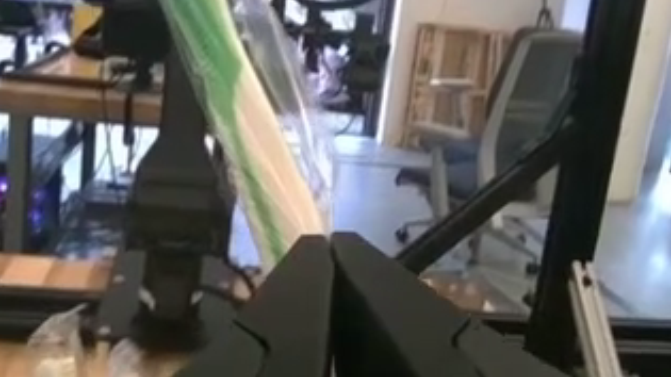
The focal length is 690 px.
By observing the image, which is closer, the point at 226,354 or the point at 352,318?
the point at 226,354

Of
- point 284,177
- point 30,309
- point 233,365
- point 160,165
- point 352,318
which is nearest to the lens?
point 233,365

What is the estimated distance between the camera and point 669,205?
169.90 inches

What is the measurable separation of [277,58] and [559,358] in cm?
61.2

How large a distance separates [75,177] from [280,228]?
9.283 ft

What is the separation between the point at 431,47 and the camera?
436.2 centimetres

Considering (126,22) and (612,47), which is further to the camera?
(612,47)

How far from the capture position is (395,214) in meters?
3.476

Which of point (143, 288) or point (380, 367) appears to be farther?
point (143, 288)

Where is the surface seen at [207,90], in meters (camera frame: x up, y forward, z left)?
(0.018, 0.122, 0.023)

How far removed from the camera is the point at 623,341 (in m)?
0.712

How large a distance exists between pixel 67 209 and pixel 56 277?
1985 millimetres

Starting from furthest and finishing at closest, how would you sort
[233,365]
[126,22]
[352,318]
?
[126,22], [352,318], [233,365]

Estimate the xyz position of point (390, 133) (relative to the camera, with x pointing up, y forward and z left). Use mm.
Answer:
(359, 4444, -339)

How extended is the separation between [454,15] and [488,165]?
2.192 metres

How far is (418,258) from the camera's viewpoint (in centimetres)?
62.8

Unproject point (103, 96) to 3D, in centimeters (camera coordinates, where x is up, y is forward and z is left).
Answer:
(23.8, 173.1, 60.5)

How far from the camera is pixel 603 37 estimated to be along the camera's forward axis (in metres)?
0.597

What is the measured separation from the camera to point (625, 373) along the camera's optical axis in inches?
27.25

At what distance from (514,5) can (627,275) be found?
191.0cm

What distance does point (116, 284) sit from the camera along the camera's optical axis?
642 millimetres

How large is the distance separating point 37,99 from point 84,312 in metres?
1.266

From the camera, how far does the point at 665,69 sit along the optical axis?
403.2 cm
